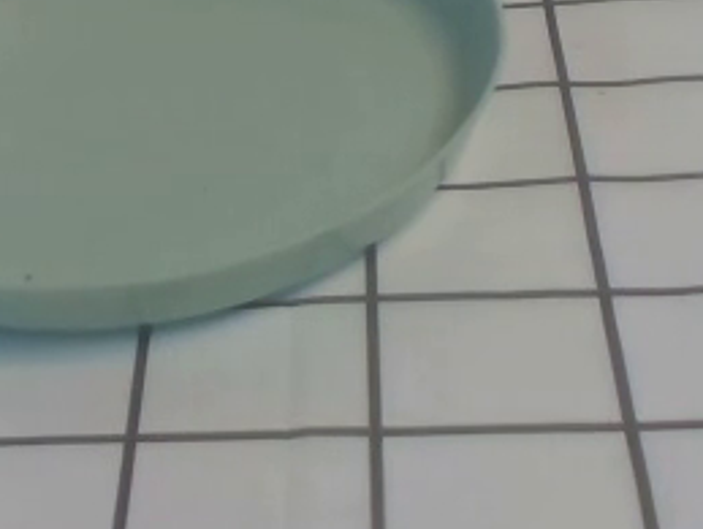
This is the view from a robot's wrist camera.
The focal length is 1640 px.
Along the camera's viewing axis, the surface at (359,375) is 33.8cm out.
The straight-line distance between the surface at (598,364) and the surface at (359,375) is 4.8cm.
Measured point to point, the surface at (536,421) and the surface at (199,381) are 6.9cm apart.
The range from the camera to the surface at (199,381) is 33.8cm.
Between the surface at (400,145) and the surface at (536,421), the greater distance from the camera belongs to the surface at (400,145).
The surface at (362,310) appears at a camera distance of 35.4cm.
The 3D distance between the surface at (400,145) and the surface at (644,389) comes to 9.4cm.
Looking through the camera, the surface at (598,364) is about 33.9cm away.
